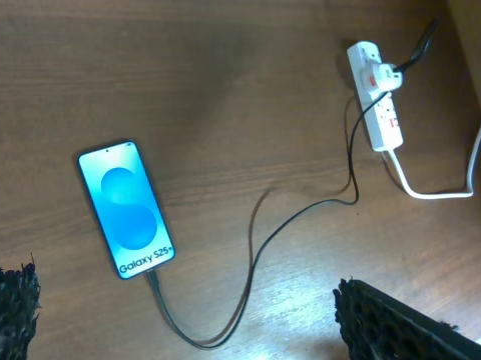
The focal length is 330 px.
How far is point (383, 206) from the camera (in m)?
0.592
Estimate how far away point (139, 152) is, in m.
0.424
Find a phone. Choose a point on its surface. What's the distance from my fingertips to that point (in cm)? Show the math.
Where the fingertips would meet: pixel (190, 295), depth ~ 9.5 cm
Phone: pixel (111, 166), depth ~ 39.7 cm
Forward = object depth - fingertip depth = 39.7 - 9.5 = 30.2 cm
Right of the fingertips ~ -9.9 cm
Down from the fingertips ~ -5.1 cm
Distance = sqrt(forward**2 + right**2 + down**2) = sqrt(30.2**2 + (-9.9)**2 + (-5.1)**2) = 32.2 cm
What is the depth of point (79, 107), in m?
0.403
